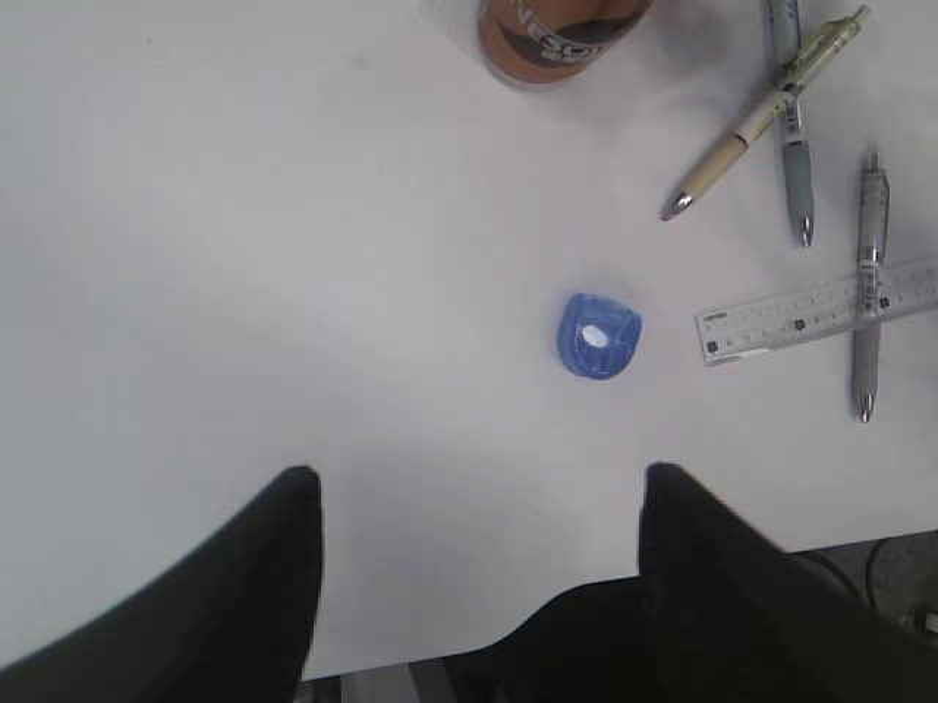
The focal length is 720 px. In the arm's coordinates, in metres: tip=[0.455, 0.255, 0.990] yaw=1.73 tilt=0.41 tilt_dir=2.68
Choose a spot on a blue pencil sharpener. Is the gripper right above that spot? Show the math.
Blue pencil sharpener: at (600, 336)
Spot straight below the gripper: (358, 376)
Offset right in the picture ≈ 0.115 m
Offset up in the picture ≈ 0.020 m
Picture right, in the arm's axes = (cos(yaw), sin(yaw)) = (cos(1.73), sin(1.73)) = (-0.159, 0.987)
Picture up, in the arm's axes = (-sin(yaw), cos(yaw)) = (-0.987, -0.159)
Move = offset right × picture right + offset up × picture up = 0.115 × (-0.159, 0.987) + 0.020 × (-0.987, -0.159) = (-0.038, 0.110) m
New position = tip + move = (0.455, 0.255) + (-0.038, 0.110) = (0.417, 0.365) m
Length of the move = √((-0.038)² + 0.110²) = 0.116 m
Lined up (within 0.02 m)? 0.116 ≥ 0.02, so no
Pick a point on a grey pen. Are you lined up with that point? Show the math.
Grey pen: at (866, 293)
Spot straight below the gripper: (358, 376)
Offset right in the picture ≈ 0.275 m
Offset up in the picture ≈ 0.043 m
Picture right, in the arm's axes = (cos(yaw), sin(yaw)) = (cos(1.73), sin(1.73)) = (-0.159, 0.987)
Picture up, in the arm's axes = (-sin(yaw), cos(yaw)) = (-0.987, -0.159)
Move = offset right × picture right + offset up × picture up = 0.275 × (-0.159, 0.987) + 0.043 × (-0.987, -0.159) = (-0.086, 0.265) m
New position = tip + move = (0.455, 0.255) + (-0.086, 0.265) = (0.369, 0.520) m
Length of the move = √((-0.086)² + 0.265²) = 0.279 m
Lined up (within 0.02 m)? 0.279 ≥ 0.02, so no
